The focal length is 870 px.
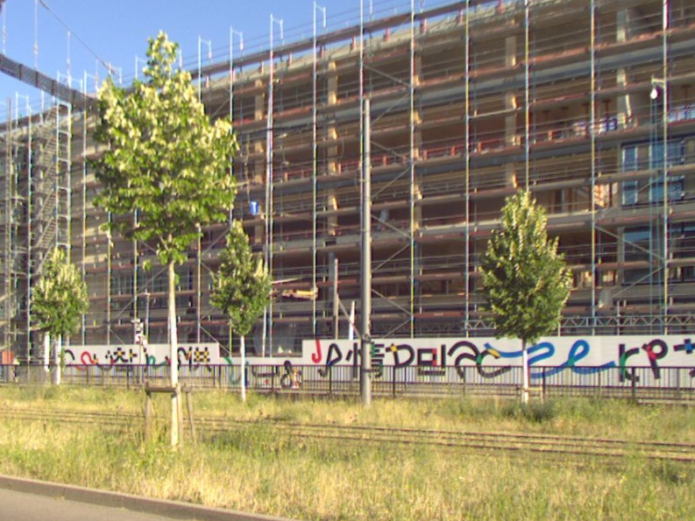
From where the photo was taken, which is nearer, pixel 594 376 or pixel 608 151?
pixel 594 376

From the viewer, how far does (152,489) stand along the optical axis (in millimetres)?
8546

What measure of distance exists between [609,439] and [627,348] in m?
18.3

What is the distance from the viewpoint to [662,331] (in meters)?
43.5

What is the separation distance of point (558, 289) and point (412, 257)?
25.5 m

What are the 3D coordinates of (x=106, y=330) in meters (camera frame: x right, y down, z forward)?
(-16.84, 4.71, 59.32)

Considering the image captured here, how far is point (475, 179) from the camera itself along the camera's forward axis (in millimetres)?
51192

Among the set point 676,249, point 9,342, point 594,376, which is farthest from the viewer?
point 9,342

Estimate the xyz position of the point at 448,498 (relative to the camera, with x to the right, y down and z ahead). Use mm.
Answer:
(999, 2339, 8918)

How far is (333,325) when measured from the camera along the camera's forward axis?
44.4m

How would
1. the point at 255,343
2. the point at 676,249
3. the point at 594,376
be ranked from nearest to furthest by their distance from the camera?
the point at 594,376 → the point at 676,249 → the point at 255,343

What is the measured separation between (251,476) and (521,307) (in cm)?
1687

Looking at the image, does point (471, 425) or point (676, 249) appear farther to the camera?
point (676, 249)

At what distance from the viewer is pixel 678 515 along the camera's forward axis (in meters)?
8.24

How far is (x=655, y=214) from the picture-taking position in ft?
145

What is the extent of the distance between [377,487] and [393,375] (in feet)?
109

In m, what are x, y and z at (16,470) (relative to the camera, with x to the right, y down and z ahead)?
(-4.01, 2.46, 9.98)

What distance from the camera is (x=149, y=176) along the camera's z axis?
41.1 feet

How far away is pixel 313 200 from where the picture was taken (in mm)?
51682

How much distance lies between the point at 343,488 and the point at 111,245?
54.6 metres

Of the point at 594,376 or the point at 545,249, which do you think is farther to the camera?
the point at 594,376

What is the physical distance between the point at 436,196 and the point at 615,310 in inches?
628

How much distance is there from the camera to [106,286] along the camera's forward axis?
6197 centimetres
